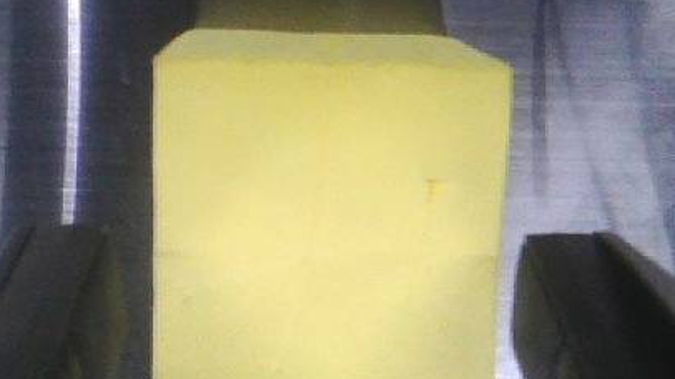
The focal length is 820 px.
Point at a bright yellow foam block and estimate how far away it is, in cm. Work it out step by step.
Pixel: (330, 167)
Opposite edges: (157, 223), (500, 232)
Apparent size = sqrt((500 - 157)**2 + (232 - 223)**2) = 343 px
True size ~ 6.0 cm
Distance from the camera = focal length * true size / apparent size = 820 * 6.0 / 343 = 14.3 cm
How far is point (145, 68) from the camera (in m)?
0.201
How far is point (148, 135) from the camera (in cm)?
20.3
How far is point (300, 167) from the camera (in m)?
0.140
